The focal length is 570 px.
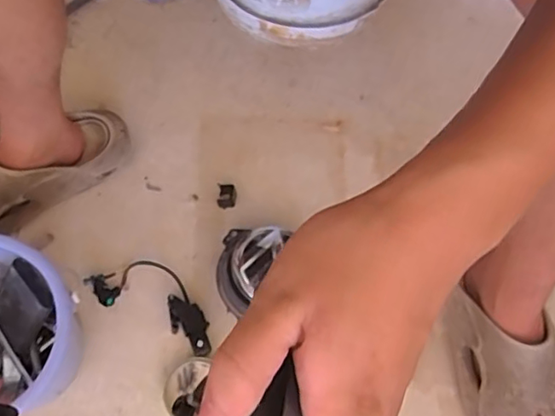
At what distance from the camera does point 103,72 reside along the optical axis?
84.6 centimetres

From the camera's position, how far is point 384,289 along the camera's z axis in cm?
20.9

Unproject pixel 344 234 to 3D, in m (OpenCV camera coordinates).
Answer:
(0.025, 0.010, 0.217)

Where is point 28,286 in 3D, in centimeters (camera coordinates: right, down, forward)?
(-25.2, 8.0, 56.5)

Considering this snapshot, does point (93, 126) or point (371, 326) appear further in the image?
point (93, 126)

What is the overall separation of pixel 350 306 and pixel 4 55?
0.399 meters

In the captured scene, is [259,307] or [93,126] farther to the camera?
[93,126]

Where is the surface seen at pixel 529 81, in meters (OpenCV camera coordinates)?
(0.099, -0.050, 0.230)

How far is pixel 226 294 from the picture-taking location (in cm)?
69.7

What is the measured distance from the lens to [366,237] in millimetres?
215

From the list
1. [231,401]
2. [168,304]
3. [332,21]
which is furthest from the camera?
[332,21]

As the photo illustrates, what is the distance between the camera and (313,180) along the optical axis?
2.677 ft

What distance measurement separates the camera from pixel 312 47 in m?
0.879

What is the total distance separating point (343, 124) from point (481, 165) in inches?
25.48

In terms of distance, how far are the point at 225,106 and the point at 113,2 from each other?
25.4cm

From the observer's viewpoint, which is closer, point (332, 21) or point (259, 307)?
point (259, 307)

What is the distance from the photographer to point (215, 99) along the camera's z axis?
850mm

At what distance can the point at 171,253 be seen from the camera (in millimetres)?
742

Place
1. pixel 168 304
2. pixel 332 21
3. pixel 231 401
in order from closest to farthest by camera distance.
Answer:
pixel 231 401, pixel 168 304, pixel 332 21

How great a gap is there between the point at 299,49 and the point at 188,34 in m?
0.178

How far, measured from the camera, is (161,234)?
29.67 inches

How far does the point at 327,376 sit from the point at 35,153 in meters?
0.563

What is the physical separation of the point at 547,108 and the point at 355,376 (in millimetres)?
125
